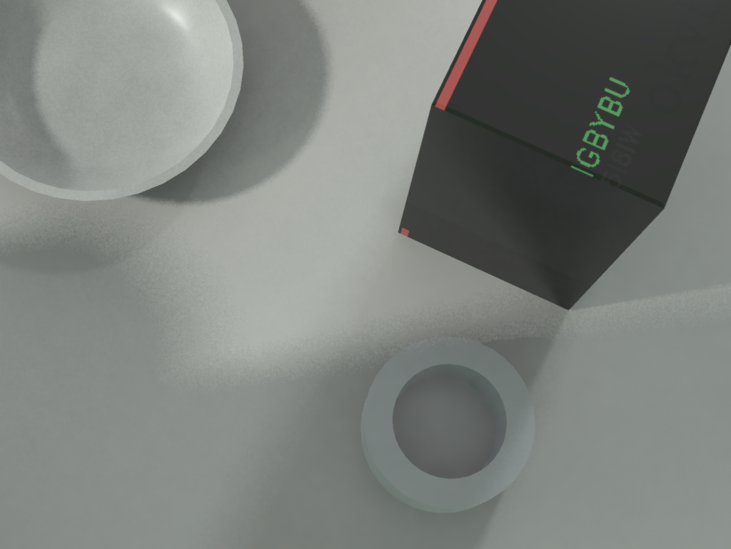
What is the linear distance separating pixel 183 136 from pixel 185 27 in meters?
0.037

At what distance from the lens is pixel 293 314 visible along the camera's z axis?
0.336m

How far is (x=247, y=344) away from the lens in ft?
1.091

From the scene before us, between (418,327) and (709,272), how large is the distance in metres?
0.093

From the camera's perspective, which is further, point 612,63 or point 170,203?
point 170,203

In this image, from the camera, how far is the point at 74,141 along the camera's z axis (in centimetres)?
34.3

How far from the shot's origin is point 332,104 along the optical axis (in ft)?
1.166

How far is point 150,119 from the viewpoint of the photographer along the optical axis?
0.346 metres

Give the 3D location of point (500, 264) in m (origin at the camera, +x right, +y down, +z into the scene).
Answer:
(0.040, -0.003, 0.330)

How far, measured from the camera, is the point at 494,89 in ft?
0.836

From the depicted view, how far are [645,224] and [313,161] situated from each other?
0.123 metres

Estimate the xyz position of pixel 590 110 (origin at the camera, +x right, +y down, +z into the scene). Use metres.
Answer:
(0.051, -0.037, 0.255)

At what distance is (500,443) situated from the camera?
315 millimetres

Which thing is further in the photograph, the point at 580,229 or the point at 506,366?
the point at 506,366

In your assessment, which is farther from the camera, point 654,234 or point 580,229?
point 654,234

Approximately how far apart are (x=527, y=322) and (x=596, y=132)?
98mm

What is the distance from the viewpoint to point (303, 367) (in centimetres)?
33.2
